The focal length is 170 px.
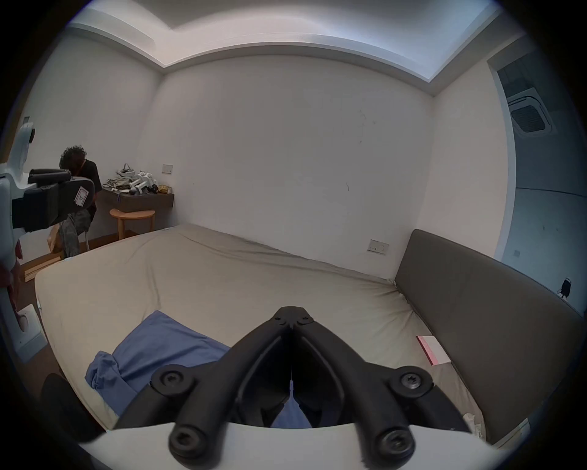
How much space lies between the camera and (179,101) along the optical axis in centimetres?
127.8

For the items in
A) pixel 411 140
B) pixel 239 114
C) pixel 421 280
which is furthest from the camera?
pixel 239 114

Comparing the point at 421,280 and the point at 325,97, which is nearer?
the point at 421,280

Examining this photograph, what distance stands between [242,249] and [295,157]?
0.82m

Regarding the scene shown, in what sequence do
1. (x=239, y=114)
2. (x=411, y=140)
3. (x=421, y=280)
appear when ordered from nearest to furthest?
(x=421, y=280) < (x=411, y=140) < (x=239, y=114)

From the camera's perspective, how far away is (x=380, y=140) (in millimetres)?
1153

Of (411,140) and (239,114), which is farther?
(239,114)

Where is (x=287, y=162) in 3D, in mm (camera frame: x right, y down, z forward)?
(-49, -578, 1297)

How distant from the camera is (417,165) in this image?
44.86 inches

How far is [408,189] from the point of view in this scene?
3.922ft

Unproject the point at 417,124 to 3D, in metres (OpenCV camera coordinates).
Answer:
(1.087, -0.969, 1.055)

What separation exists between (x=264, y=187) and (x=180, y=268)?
885mm

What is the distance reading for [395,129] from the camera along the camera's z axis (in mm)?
1108

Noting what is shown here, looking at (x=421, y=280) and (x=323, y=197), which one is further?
(x=323, y=197)

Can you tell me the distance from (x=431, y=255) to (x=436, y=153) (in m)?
0.89

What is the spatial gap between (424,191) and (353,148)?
28.22 inches

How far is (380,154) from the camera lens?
1.18m

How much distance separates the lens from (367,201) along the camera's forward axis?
127.3cm

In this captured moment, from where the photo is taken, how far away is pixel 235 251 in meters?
1.20

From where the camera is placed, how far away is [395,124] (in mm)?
1096

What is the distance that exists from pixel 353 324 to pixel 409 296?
63.6cm

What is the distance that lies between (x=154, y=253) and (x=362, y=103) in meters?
1.88

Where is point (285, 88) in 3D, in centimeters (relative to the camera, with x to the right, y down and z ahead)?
(-7.5, -128.1, 115.6)
